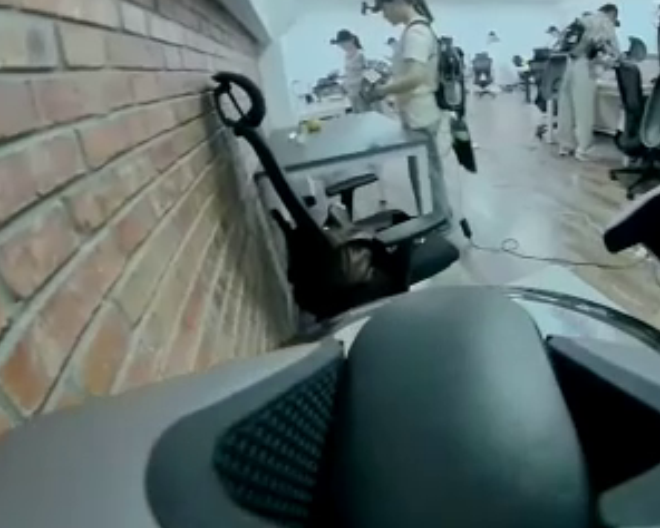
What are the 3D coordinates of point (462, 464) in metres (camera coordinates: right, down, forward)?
(0.029, 0.052, 0.077)

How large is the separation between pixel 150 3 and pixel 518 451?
0.797 m

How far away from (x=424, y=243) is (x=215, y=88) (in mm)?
833

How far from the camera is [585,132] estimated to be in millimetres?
2389

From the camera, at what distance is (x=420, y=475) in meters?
0.080

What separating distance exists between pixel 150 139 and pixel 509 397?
2.044 ft

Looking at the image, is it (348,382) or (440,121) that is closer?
(348,382)

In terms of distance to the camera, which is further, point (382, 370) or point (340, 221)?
point (340, 221)

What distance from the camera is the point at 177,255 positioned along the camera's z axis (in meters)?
0.586

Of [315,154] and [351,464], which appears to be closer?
[351,464]

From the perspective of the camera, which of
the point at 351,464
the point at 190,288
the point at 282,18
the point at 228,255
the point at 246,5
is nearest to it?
the point at 351,464

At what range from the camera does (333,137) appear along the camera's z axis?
1795 mm

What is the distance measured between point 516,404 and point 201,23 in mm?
1172

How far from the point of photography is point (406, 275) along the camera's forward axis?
1075mm

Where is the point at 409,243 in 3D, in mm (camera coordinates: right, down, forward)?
(236, -57, 1010)

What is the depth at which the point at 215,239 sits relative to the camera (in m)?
0.798

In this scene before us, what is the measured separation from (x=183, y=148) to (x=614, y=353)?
775 millimetres

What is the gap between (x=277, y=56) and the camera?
92.53 inches

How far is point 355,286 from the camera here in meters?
1.079

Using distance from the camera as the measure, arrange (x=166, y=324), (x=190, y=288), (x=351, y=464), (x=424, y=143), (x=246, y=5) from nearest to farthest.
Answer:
(x=351, y=464)
(x=166, y=324)
(x=190, y=288)
(x=246, y=5)
(x=424, y=143)

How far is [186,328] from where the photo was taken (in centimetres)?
55.3

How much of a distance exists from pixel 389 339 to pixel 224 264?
76.8 cm

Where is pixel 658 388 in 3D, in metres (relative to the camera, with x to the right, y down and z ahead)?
(0.071, 0.035, 0.054)
